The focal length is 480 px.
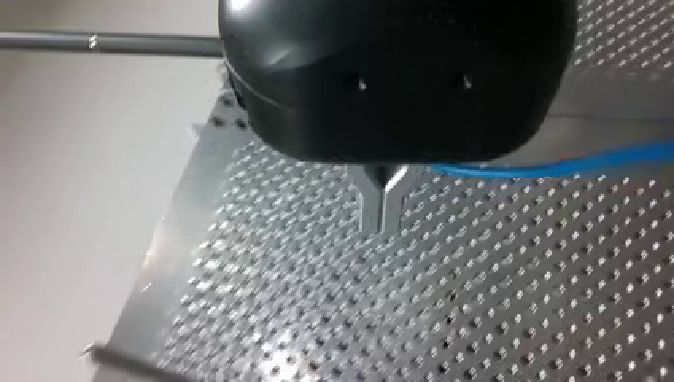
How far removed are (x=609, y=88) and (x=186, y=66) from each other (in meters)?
0.501

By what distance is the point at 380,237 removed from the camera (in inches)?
17.19

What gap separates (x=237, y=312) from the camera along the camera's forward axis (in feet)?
1.401

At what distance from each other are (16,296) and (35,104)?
297 millimetres

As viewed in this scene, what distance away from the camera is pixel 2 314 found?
18.94 inches

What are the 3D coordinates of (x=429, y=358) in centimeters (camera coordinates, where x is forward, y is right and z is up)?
(37.9, 6.8, -12.0)

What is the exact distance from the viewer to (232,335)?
41.8 centimetres

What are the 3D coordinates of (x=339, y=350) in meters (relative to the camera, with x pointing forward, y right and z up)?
(0.395, -0.003, -0.118)

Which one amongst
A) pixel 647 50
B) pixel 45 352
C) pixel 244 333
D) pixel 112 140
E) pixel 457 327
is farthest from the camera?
pixel 112 140

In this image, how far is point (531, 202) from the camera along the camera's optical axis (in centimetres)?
42.7

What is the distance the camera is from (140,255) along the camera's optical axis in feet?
1.584

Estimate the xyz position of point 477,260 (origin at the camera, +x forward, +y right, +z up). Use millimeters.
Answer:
(410, 115, -46)

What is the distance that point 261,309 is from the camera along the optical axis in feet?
1.393

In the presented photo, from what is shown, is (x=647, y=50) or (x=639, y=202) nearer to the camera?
(x=639, y=202)

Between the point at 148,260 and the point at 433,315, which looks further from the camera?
the point at 148,260

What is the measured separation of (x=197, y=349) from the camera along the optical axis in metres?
0.418

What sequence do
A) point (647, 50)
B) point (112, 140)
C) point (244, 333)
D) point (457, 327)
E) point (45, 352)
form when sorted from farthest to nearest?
point (112, 140) > point (647, 50) > point (45, 352) > point (244, 333) > point (457, 327)

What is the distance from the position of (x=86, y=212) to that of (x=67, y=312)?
115mm

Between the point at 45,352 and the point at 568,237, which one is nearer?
the point at 568,237

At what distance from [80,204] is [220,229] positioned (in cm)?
18.4

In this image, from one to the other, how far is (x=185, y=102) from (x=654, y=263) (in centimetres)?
52.1

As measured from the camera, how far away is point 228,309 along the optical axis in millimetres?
430

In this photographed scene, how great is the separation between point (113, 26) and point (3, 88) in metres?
0.173
